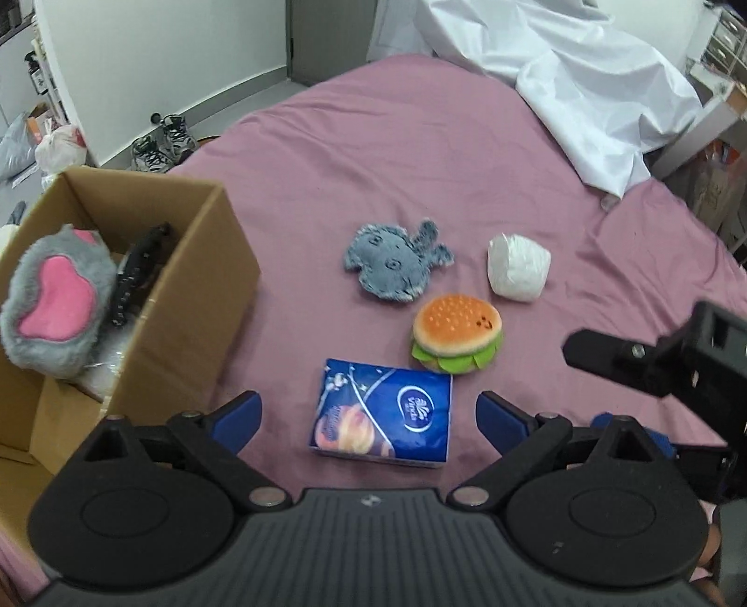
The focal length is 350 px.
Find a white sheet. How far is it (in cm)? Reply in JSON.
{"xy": [608, 95], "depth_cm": 39.6}
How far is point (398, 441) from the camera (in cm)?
16.3
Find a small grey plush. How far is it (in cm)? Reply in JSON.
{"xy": [395, 264], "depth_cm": 22.0}
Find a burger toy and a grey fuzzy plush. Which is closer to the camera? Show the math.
Burger toy: at (457, 331), depth: about 18.1 cm
Grey fuzzy plush: at (99, 264), depth: about 15.5 cm
Depths: 15.5 < 18.1
Closer: grey fuzzy plush
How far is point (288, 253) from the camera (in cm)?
23.9
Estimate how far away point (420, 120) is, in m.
0.336
